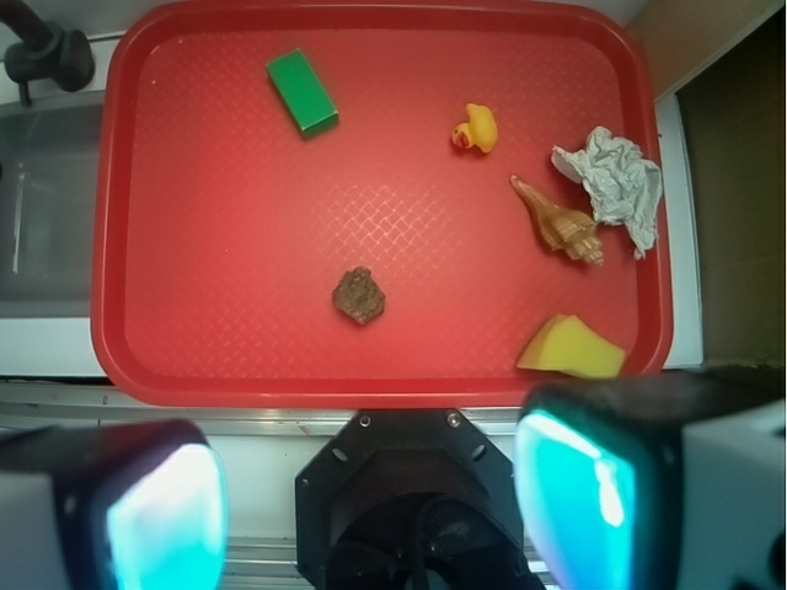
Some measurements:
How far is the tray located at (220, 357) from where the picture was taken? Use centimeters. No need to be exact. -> About 29 centimeters.
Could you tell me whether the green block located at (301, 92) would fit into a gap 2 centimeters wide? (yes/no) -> No
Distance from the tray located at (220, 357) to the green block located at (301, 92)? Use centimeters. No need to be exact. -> Just about 20 centimeters.
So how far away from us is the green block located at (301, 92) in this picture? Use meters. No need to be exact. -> I'd estimate 0.29 meters.
